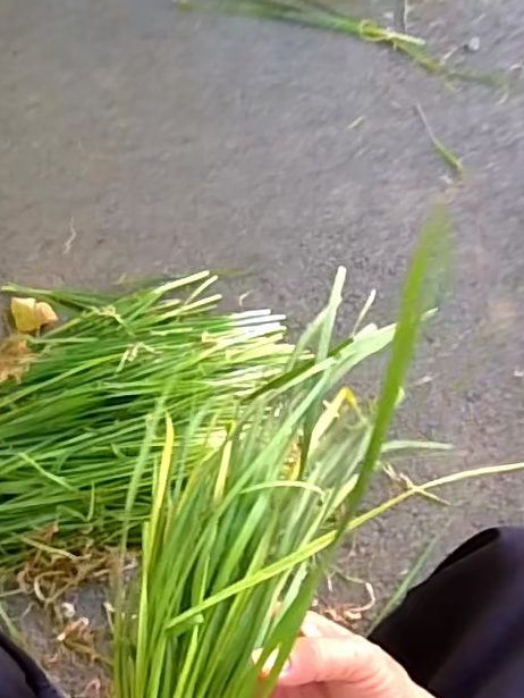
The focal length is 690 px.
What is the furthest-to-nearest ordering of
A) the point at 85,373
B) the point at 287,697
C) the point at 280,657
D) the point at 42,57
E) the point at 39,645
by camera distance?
the point at 42,57
the point at 85,373
the point at 39,645
the point at 287,697
the point at 280,657

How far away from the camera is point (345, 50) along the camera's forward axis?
126.2 centimetres

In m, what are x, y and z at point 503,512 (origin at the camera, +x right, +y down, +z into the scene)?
(0.308, 0.211, 0.867)

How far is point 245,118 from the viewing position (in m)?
1.19

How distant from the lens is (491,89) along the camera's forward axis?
125.1 cm

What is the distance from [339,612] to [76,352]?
0.48 meters

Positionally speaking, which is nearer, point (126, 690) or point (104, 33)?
point (126, 690)

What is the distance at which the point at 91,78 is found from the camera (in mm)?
1205

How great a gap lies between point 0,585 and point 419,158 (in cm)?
88.5

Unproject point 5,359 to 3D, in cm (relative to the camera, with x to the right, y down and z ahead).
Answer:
(-33.5, 1.7, 90.0)

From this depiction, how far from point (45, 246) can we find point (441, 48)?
758 mm

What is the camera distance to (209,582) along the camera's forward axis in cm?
34.0

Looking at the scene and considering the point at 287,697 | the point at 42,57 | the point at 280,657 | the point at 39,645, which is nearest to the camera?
the point at 280,657

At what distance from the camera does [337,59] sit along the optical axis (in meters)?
1.25

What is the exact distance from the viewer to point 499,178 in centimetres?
115.3

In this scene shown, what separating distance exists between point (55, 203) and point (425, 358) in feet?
1.92

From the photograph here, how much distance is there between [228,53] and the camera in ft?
4.11

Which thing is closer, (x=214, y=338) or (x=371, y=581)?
(x=371, y=581)

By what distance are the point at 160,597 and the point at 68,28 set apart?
1.16 meters

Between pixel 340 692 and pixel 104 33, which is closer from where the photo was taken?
pixel 340 692

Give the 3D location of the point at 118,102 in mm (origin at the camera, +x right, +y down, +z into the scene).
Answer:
(-232, -382, 1184)

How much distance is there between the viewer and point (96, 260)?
102.0 cm

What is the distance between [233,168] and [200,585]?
0.88 m
